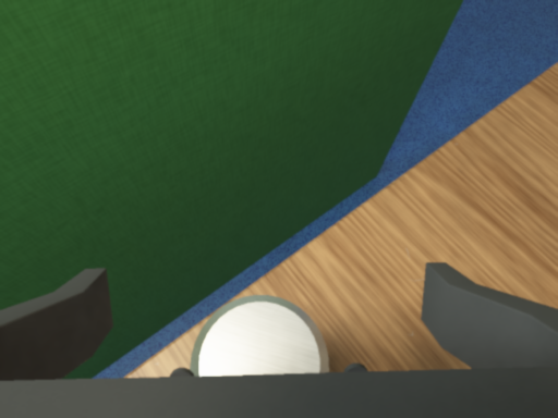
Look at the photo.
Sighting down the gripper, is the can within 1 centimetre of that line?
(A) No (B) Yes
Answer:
(A) No
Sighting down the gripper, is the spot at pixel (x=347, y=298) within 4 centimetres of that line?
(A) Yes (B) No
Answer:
(B) No
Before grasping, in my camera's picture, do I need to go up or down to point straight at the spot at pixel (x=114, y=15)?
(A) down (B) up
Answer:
(B) up
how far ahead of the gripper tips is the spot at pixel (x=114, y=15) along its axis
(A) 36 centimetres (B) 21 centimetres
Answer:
(B) 21 centimetres
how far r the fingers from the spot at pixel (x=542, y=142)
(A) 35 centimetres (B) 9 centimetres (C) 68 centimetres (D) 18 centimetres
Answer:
(A) 35 centimetres
